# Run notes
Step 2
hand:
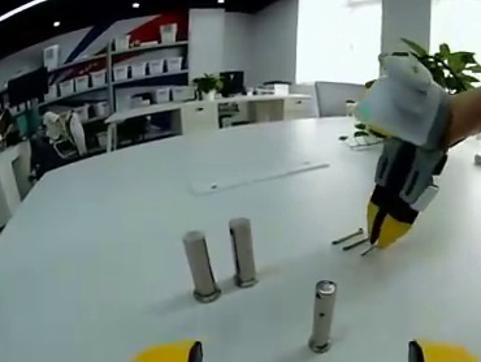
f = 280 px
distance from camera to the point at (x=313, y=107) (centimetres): 335.2
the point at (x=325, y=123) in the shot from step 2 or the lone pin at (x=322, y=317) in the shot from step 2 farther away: point at (x=325, y=123) in the shot from step 2
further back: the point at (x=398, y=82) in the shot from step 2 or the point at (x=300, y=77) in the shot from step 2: point at (x=300, y=77) in the shot from step 2
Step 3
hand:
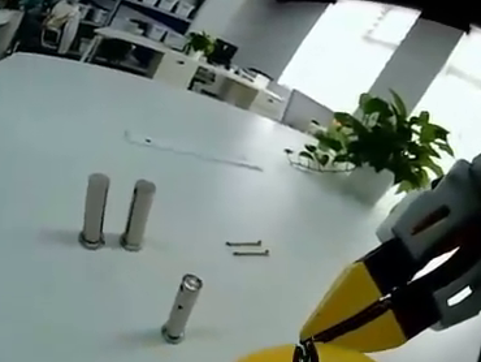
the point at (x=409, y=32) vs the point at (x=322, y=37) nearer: point at (x=409, y=32)
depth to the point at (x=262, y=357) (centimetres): 8.6
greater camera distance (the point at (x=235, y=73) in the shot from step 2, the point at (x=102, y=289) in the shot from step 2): point at (x=235, y=73) in the shot from step 2
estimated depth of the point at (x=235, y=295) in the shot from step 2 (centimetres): 23.9
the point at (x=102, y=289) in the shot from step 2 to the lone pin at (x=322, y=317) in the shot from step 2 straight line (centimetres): 23.3
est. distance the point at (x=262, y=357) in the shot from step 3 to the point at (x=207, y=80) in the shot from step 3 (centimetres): 431.8
